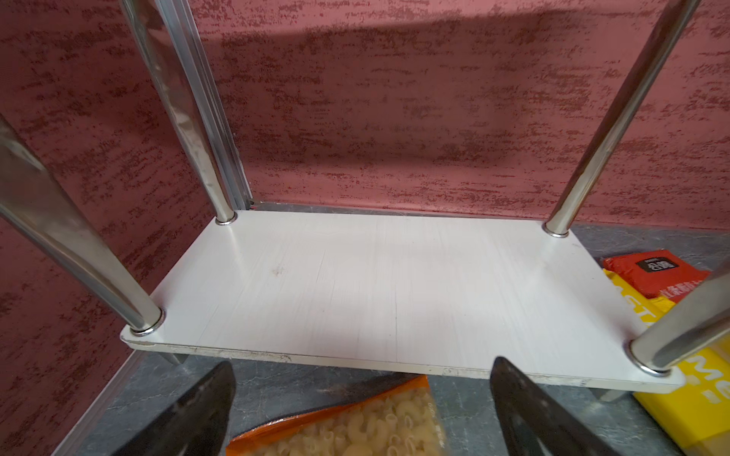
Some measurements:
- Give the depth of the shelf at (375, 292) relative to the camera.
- 277 mm.
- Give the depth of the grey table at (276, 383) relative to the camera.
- 272 mm.
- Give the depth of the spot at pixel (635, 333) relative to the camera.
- 234 mm.
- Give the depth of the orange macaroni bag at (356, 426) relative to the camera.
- 211 mm.
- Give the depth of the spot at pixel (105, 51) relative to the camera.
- 294 mm.
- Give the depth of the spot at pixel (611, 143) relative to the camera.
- 260 mm.
